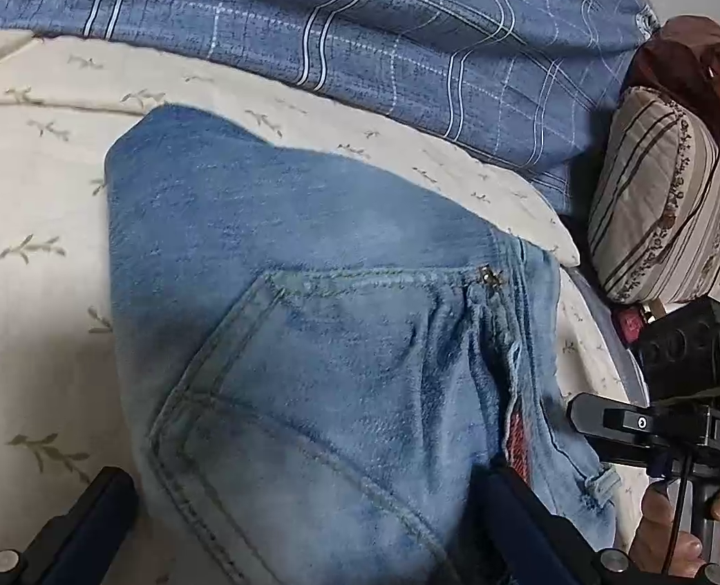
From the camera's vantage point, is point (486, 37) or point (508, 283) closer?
point (508, 283)

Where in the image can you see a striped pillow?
(674, 201)

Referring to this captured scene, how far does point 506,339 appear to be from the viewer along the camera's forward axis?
0.134 metres

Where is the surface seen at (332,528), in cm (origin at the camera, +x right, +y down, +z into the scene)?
(-0.5, 5.4, 8.6)

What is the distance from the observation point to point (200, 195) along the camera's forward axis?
111mm

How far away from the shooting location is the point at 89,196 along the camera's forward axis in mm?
144

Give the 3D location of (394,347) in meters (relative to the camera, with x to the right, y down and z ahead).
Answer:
(0.010, 0.015, 0.117)

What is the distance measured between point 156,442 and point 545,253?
0.217 m

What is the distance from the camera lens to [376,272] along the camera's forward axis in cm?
12.8

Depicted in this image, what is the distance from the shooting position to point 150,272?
0.329 ft

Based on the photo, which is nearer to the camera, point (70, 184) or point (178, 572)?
point (178, 572)

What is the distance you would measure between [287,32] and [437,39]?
0.145m

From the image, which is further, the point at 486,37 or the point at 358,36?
the point at 486,37

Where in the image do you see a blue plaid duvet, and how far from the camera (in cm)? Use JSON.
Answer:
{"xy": [308, 1], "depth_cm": 26.0}

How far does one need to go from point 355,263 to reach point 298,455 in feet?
0.191

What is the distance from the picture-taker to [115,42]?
20.1 cm

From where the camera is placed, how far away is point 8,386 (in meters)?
0.089

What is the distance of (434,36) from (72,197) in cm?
33.0

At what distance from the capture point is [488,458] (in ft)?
0.365
